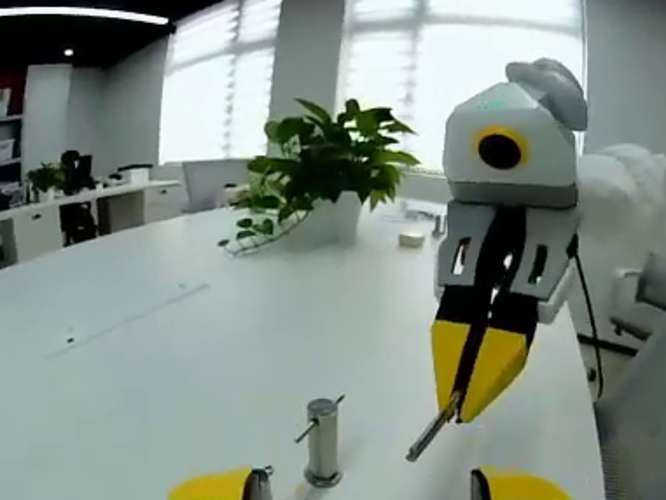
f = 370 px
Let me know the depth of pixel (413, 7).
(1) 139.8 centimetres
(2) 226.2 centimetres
2
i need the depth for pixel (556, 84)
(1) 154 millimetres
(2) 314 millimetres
1
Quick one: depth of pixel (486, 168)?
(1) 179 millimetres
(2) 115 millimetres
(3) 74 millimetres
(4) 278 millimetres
1
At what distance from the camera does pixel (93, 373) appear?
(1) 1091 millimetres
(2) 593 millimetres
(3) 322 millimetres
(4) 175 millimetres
3
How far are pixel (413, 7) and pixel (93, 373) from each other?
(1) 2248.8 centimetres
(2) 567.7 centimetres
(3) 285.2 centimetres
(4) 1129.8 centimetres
3
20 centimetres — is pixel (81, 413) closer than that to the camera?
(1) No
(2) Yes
1
